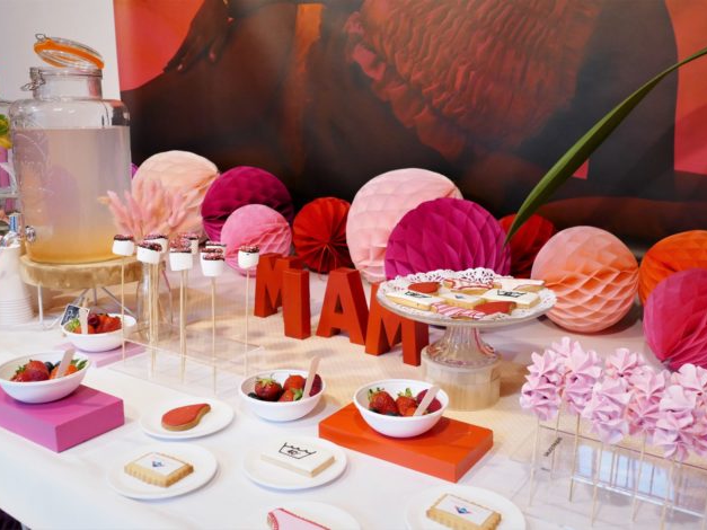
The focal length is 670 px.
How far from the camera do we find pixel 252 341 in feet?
4.31

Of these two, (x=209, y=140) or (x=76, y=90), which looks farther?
(x=209, y=140)

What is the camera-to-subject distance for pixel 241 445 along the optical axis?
0.88 m

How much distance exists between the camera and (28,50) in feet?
8.76

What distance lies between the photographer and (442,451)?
0.82 m

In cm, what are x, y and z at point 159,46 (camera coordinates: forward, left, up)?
(223, 64, 72)

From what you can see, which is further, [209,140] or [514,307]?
[209,140]

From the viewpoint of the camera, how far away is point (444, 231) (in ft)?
4.30

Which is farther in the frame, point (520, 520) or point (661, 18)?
point (661, 18)

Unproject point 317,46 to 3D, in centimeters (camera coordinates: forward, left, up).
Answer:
(190, 10, 62)

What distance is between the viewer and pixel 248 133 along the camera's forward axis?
2099mm

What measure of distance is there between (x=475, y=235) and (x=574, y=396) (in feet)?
2.02

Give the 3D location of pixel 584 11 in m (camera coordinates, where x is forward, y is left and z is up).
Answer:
(1.48, -0.51, 0.56)

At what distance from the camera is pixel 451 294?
1056 millimetres

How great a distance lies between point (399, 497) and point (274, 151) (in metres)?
1.46

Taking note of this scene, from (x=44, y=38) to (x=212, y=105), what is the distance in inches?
34.6

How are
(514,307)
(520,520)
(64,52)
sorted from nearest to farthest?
(520,520), (514,307), (64,52)

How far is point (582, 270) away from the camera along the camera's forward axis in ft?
4.15

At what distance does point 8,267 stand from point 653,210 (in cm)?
137

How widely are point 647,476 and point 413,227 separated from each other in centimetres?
67

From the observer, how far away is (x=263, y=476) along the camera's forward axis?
0.79 m

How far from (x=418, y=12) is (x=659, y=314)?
0.98 meters

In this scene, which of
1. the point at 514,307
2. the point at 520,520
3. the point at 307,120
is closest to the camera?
the point at 520,520
